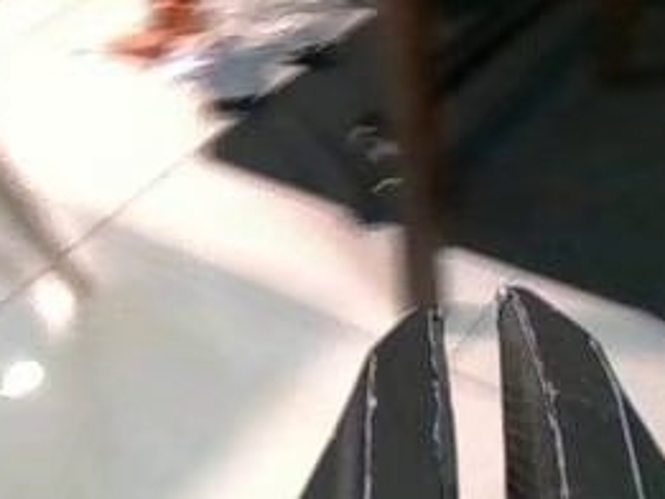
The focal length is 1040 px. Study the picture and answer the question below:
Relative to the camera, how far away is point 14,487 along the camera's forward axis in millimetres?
1047

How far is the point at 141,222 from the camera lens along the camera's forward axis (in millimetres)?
1354

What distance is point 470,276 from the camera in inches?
47.21

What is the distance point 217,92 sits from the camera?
152.2 centimetres

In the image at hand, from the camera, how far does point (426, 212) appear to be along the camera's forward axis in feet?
3.36

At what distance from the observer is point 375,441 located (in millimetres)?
84
